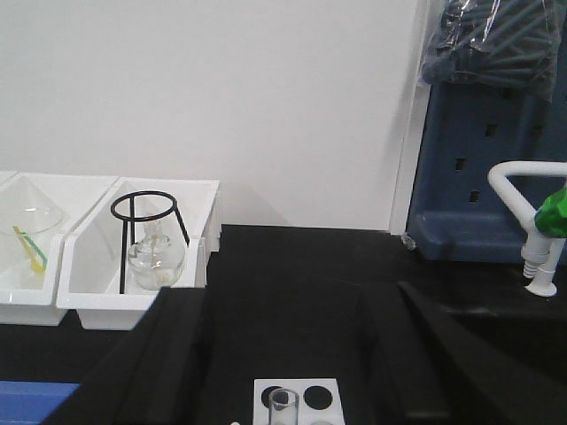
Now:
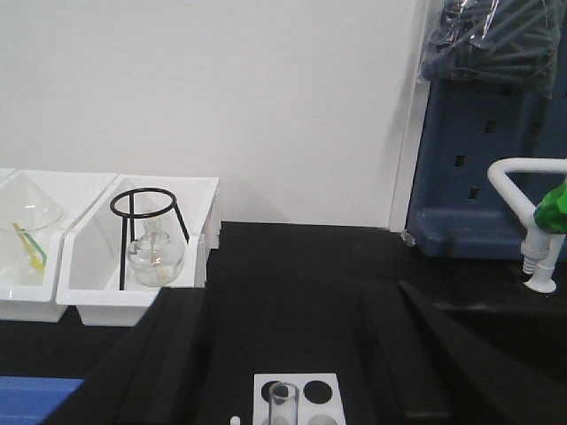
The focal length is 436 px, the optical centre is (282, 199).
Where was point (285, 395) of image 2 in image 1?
[285, 401]
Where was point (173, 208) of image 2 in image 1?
[173, 211]
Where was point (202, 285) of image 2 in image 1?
[202, 287]
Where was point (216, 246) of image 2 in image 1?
[216, 249]
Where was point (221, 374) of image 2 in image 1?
[221, 379]
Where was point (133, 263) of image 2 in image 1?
[133, 266]
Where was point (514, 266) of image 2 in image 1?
[514, 270]
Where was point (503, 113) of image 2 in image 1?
[504, 117]
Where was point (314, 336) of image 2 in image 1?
[315, 339]
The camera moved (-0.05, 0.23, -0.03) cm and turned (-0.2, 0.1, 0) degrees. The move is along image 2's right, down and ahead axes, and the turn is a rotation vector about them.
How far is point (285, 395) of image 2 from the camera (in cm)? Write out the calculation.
Match in image 1: (285, 401)
Lens distortion: small
Corrected for the turn = (285, 401) rotated by (0.2, -0.1, 0) degrees = (284, 399)
Disparity in y = 399 - 395 = 4 px, too small to triangulate
Estimated depth ~ 35.1 cm
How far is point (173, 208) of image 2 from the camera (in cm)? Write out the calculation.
Match in image 1: (173, 211)
Lens distortion: small
Corrected for the turn = (173, 211) rotated by (0.2, -0.1, 0) degrees = (172, 209)
Disparity in x = 172 - 173 = -1 px, too small to triangulate
Estimated depth ~ 58.3 cm
